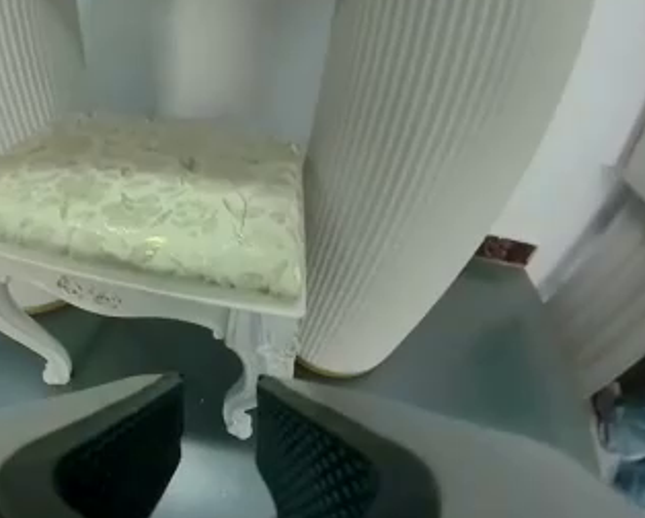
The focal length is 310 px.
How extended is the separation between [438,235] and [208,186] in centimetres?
26.8

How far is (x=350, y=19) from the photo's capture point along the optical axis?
28.4cm

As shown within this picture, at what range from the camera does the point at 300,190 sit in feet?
0.920

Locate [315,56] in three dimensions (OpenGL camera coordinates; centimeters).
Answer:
(0.8, 42.3, -59.4)

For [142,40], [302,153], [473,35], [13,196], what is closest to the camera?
[13,196]

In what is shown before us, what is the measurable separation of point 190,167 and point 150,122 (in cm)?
11.9

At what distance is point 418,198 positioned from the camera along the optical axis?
340mm

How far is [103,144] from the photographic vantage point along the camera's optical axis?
23.8 centimetres

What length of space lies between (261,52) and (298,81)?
0.336 ft

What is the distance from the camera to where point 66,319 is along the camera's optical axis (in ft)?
1.555

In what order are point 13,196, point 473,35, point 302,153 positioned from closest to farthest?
1. point 13,196
2. point 473,35
3. point 302,153

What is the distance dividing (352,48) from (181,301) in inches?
11.81

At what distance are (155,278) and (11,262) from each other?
6.08 inches

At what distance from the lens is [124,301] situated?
20.9 centimetres

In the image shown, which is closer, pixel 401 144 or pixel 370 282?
pixel 401 144

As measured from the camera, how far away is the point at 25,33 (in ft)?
0.674

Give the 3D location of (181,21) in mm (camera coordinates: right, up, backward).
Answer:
(-265, 513, -505)

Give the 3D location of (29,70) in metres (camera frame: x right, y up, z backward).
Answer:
(-0.357, 0.247, -0.235)

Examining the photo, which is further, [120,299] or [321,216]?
[321,216]

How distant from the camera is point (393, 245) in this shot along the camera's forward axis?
38.6cm

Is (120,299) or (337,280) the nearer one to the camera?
(120,299)

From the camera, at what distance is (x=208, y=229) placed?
201 mm

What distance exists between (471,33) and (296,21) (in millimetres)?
461
